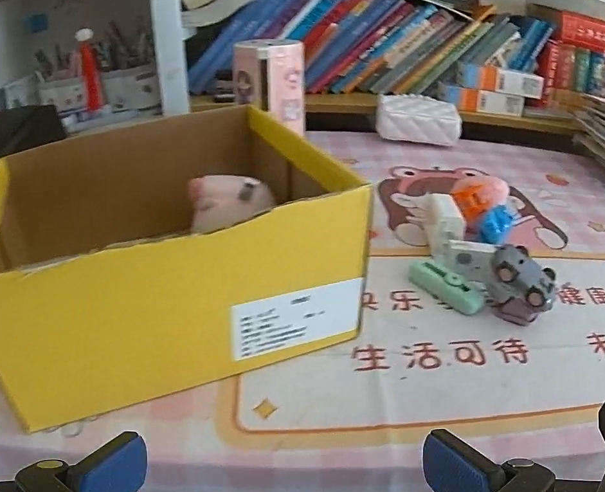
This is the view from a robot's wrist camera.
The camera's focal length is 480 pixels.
### Report the depth value at pixel <552, 296>. A rough figure will do. Tell me briefly.
Depth: 34 cm.

### what depth is pixel <205, 12> at
A rough figure will do. Tell me briefly.
70 cm.

### Tell me the distance from the viewpoint to pixel <514, 301>. A rough figure will do. Tell me briefly.
About 35 cm from the camera.

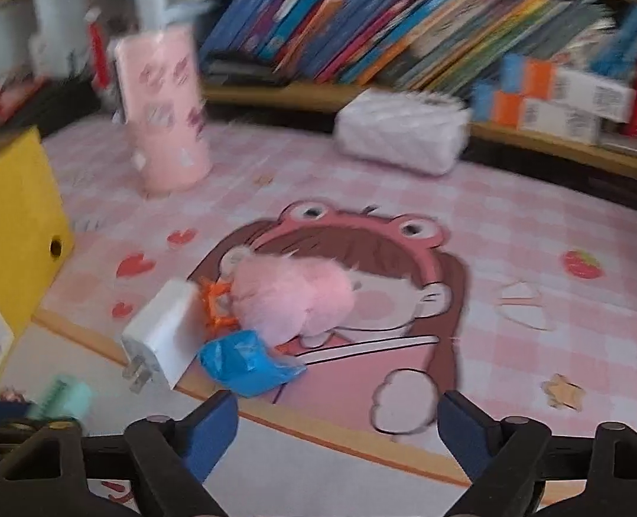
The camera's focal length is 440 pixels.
### Report the depth value at pixel <100, 370>. A rough figure will do. Tell me briefly.
Depth: 25 cm.

### what depth is pixel <469, 252> at
A rough figure will do. Tell me briefly.
33 cm.

### Tell me the distance from the viewpoint to pixel <395, 98>. A rough figure will do. Tell me briefly.
About 45 cm from the camera.

